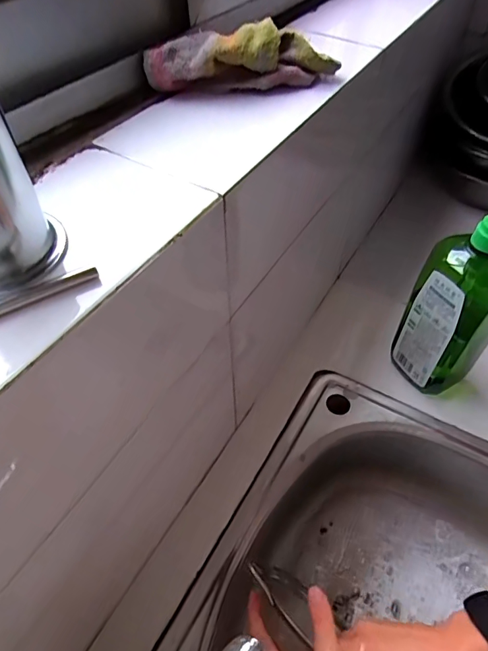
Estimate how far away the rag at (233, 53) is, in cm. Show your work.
Edge pixels: (147, 80), (341, 63)
Real size ≈ 17.8 cm
Apparent size = √((341 − 147)² + (80 − 63)²) = 195 px
Focal length ≈ 430 px
Distance = focal length × real size / apparent size = 430 × 17.8 / 195 = 39.3 cm
